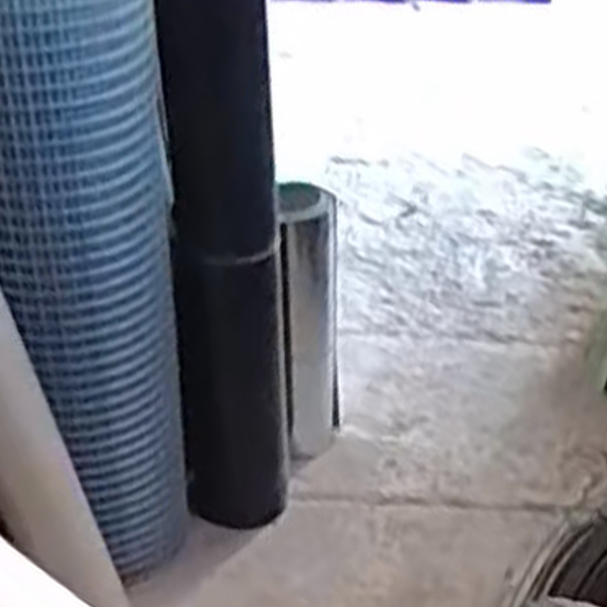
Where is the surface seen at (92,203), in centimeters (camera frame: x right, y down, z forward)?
(-29.8, -14.2, 172.5)

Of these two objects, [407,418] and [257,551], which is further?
[407,418]

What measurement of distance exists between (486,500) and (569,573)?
0.864 meters

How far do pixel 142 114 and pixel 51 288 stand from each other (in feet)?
0.942

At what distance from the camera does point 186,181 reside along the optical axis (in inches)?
84.94

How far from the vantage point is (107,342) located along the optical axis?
1.836 m

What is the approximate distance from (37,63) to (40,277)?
330 mm

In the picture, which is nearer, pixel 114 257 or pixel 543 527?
pixel 114 257

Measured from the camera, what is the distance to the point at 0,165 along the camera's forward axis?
5.513ft

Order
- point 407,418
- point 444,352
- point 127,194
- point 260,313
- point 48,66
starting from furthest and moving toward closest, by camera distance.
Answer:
point 444,352 → point 407,418 → point 260,313 → point 127,194 → point 48,66

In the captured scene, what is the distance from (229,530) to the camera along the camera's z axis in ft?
7.548

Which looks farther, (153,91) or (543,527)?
(543,527)

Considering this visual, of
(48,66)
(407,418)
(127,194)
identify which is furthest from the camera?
(407,418)

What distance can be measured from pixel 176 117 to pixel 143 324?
1.444 feet

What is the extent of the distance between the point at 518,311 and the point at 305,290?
93.5cm

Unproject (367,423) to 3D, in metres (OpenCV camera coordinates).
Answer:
(0.137, 0.257, 2.549)

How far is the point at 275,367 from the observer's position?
220.1 centimetres

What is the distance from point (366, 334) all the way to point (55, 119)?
141.1 cm

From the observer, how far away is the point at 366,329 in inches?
115.60

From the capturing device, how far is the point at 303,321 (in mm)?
2201

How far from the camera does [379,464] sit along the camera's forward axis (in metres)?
2.427

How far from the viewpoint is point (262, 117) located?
1.963 m

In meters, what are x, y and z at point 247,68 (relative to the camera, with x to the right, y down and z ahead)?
(-0.087, -0.369, 1.904)
